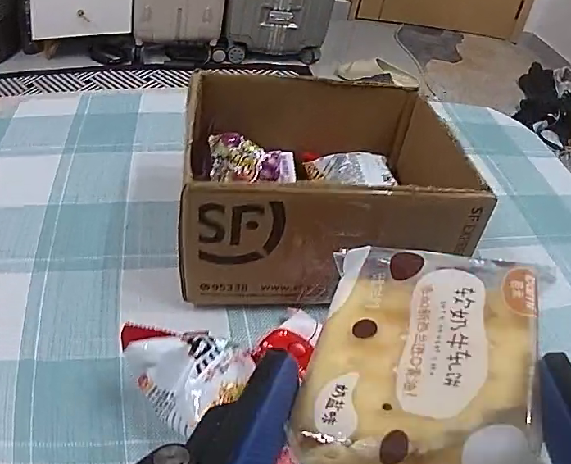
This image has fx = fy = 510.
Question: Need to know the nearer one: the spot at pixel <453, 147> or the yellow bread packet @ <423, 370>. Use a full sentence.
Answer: Comparing the spot at pixel <453, 147> and the yellow bread packet @ <423, 370>, the smaller distance from the camera belongs to the yellow bread packet @ <423, 370>.

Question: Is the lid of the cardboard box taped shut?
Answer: No, the cardboard box is open at the top.

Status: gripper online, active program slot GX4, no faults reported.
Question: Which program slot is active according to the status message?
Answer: The active program slot is GX4.

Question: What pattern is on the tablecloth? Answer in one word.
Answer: Checkered

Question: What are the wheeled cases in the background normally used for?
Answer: They are normally used for carrying clothes and belongings when travelling.

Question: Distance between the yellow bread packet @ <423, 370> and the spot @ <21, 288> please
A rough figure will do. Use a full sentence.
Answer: distance from the yellow bread packet @ <423, 370> to the spot @ <21, 288> is roughly 414 millimeters

